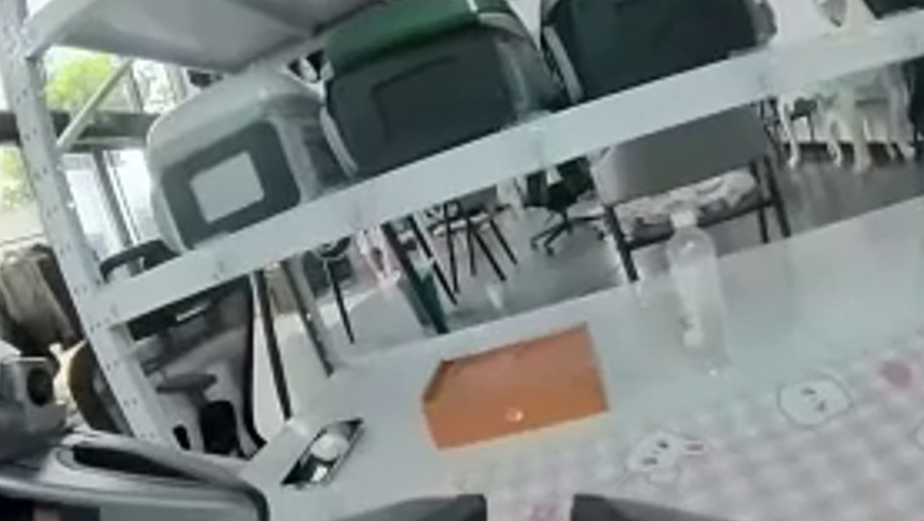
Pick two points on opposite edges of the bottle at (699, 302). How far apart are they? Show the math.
Actual span ~ 22.3 cm
Endpoints: (685, 204), (709, 370)
Span in pixels = sqrt((709 - 685)**2 + (370 - 204)**2) = 168 px
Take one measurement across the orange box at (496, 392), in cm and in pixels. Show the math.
Actual span ~ 23.8 cm
Endpoints: (424, 411), (595, 368)
Span in pixels = sqrt((595 - 424)**2 + (411 - 368)**2) = 176 px
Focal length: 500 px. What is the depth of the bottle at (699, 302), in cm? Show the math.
Distance = focal length * actual span / span in pixels = 500 * 22.3 / 168 = 66.4 cm
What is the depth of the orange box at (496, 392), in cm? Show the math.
Distance = focal length * actual span / span in pixels = 500 * 23.8 / 176 = 67.6 cm
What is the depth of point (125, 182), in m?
4.43
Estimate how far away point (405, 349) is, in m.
1.20
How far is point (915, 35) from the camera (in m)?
0.47
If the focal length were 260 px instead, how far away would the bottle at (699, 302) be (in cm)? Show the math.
Distance = focal length * actual span / span in pixels = 260 * 22.3 / 168 = 34.5 cm
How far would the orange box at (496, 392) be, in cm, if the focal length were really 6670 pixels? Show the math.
Distance = focal length * actual span / span in pixels = 6670 * 23.8 / 176 = 902.0 cm
